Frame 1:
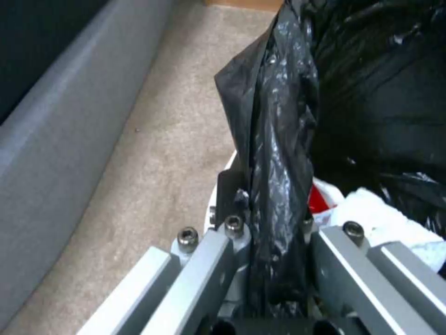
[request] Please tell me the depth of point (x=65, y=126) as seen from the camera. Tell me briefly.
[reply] Estimated at 395 millimetres.
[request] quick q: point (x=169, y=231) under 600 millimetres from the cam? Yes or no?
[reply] yes
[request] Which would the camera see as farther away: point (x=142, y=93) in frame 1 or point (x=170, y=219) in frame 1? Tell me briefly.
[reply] Point (x=142, y=93) in frame 1, it's more distant.
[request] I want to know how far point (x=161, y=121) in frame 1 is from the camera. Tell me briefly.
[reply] Somewhere near 567 millimetres.
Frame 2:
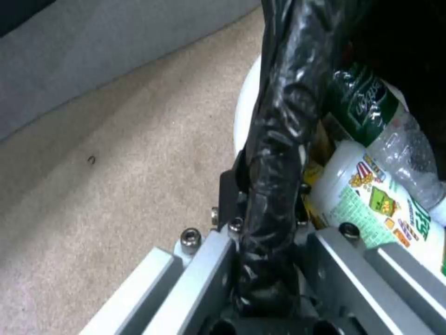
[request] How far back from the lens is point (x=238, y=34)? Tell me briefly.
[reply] Its depth is about 531 millimetres.
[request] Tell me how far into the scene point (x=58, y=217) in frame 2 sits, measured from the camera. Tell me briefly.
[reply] Approximately 408 millimetres.
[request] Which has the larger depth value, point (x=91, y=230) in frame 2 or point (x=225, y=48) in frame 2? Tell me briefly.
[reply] point (x=225, y=48) in frame 2
